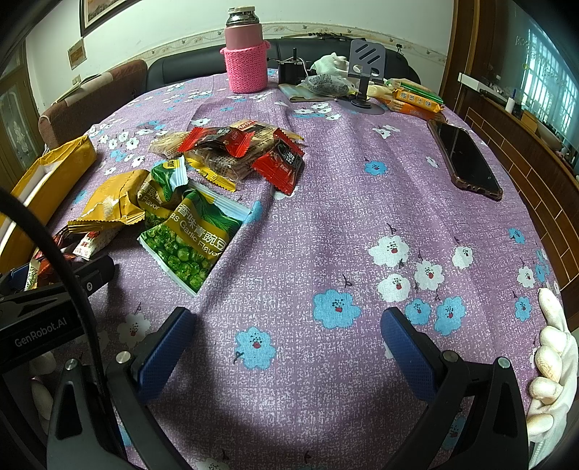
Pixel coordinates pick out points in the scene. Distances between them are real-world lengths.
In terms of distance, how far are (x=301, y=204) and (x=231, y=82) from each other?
0.350m

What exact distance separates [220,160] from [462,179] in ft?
0.798

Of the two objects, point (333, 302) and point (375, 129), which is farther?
point (375, 129)

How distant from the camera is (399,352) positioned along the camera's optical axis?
0.083 meters

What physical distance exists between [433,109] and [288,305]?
37.9 cm

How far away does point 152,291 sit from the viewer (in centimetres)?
11.9

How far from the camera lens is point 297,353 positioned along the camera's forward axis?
0.333ft

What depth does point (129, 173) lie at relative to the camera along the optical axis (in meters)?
0.150

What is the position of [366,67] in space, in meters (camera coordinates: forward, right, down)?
(0.253, 0.125, -0.279)

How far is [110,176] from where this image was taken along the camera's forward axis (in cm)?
20.2

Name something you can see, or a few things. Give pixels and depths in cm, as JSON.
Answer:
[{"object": "green pea packets", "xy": [187, 239], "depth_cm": 11.8}, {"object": "red sachets", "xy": [278, 163], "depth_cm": 16.4}]

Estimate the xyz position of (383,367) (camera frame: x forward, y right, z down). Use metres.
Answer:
(0.094, 0.049, 0.063)

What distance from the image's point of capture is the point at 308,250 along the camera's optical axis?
136 mm

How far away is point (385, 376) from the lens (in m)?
0.091

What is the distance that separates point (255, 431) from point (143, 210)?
146 mm

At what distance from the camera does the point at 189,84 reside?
450 millimetres

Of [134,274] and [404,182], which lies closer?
[134,274]

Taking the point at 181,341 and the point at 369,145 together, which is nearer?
the point at 181,341
